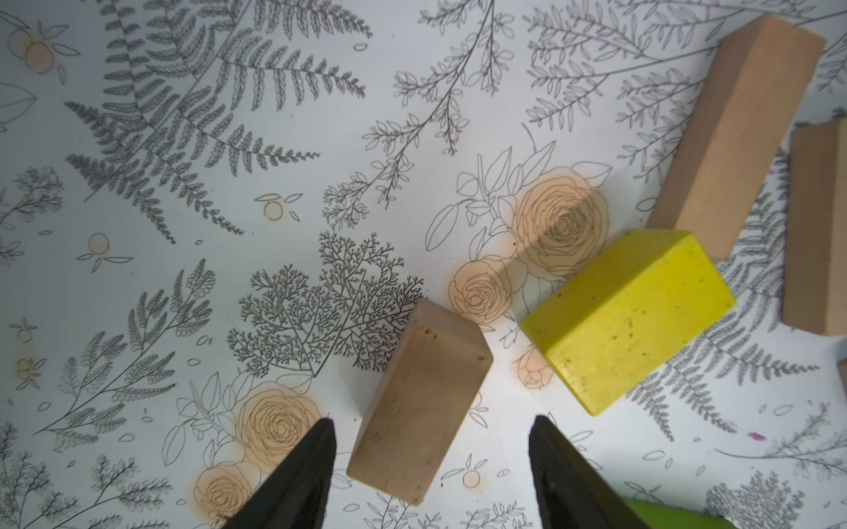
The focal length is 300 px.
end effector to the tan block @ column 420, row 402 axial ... 0.9 centimeters
